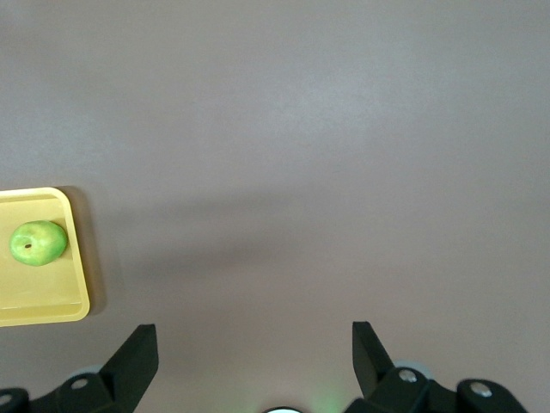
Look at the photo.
What's the 3D distance the spot at pixel (132,246) to the spot at pixel (330,320)?
=> Just about 41.3 cm.
Can you tell how far the spot at pixel (132,246) is from the camera?
=> Close to 64.2 cm.
I want to know how far the spot at pixel (168,49) is from the camera.
=> The camera is 57.2 cm from the spot at pixel (168,49).
Distance of the spot at pixel (131,213) from the lens?
=> Around 63.0 cm.
Along the viewing direction, how far away is the spot at pixel (330,320)?
=> That's 65.9 cm.
Please give distance of the spot at pixel (168,118) from the spot at pixel (131,213).
=> That's roughly 19.4 cm.
the spot at pixel (492,227) further than 100 cm from cam
=> No.
What's the depth to the spot at pixel (168,118)?
=> The camera is 59.4 cm from the spot at pixel (168,118).
